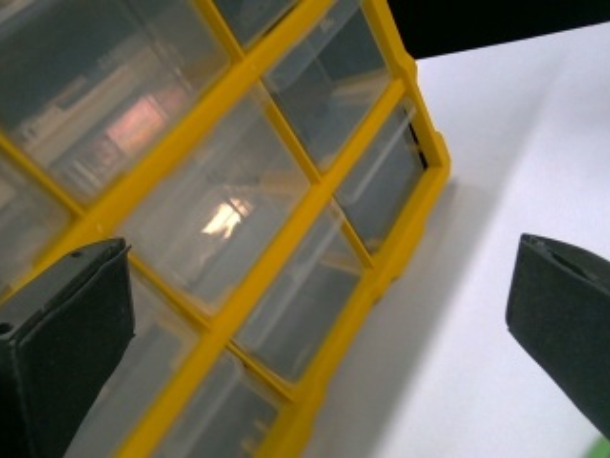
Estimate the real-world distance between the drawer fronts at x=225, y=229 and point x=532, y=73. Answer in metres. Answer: The distance is about 0.395 meters.
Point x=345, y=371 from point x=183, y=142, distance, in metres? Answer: Just about 0.208 meters.
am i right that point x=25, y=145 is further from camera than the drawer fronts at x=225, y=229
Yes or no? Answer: No
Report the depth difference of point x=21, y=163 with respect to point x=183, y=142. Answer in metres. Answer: Looks like -0.048 meters.
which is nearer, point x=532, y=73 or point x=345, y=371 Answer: Point x=345, y=371 is closest.
